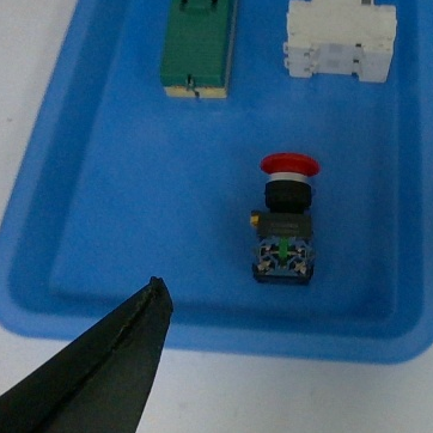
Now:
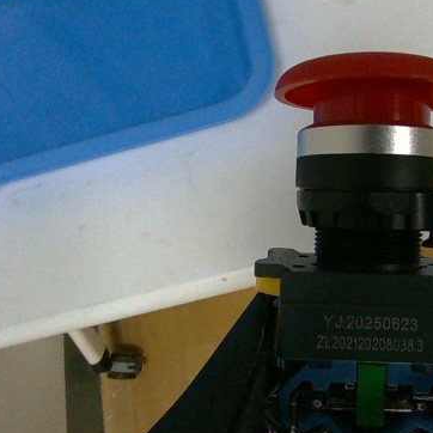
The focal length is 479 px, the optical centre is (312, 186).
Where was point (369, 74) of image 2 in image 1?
moved
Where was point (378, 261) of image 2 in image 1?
moved
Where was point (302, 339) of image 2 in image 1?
moved
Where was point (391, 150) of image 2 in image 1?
out of view
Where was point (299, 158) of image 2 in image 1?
moved
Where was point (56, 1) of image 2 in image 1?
[217, 124]
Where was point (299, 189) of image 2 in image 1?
moved
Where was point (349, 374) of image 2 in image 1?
moved
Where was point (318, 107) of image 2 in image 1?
moved
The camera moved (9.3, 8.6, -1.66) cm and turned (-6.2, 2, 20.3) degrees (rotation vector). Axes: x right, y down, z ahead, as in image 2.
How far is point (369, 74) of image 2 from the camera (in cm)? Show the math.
Match in image 1: it moved, so can't triangulate
Estimated depth ≈ 7.7 cm
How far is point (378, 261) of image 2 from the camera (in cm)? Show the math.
Match in image 1: it moved, so can't triangulate
Estimated depth ≈ 8.1 cm
